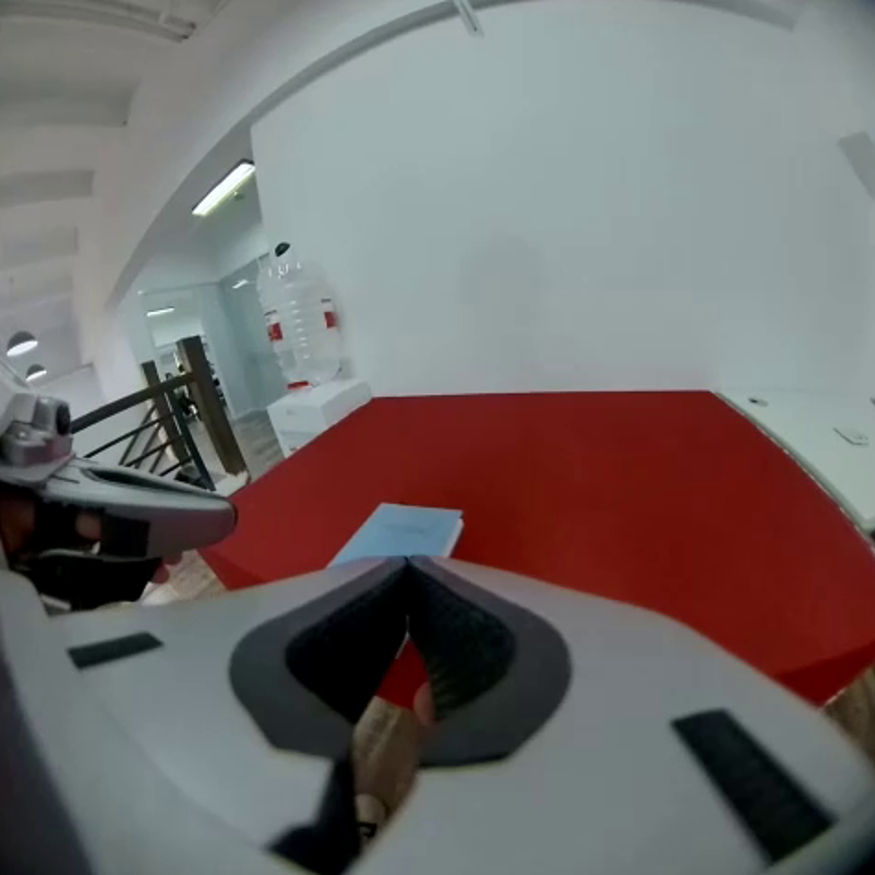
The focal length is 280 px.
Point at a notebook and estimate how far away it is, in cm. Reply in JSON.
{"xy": [401, 532], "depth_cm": 40.2}
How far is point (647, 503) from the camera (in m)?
0.34
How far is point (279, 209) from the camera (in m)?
0.97
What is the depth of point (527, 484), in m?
0.46
